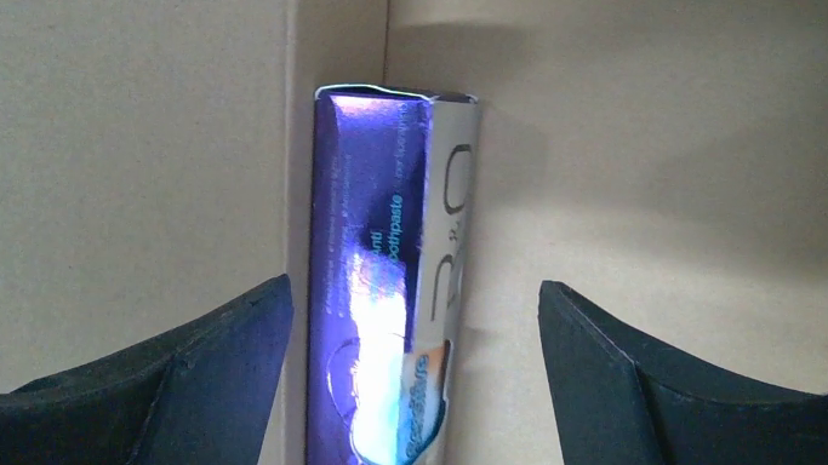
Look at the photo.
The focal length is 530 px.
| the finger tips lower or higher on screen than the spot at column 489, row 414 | higher |
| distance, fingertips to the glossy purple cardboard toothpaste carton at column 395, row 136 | 2 inches |
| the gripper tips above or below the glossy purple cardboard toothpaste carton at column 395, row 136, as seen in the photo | below |
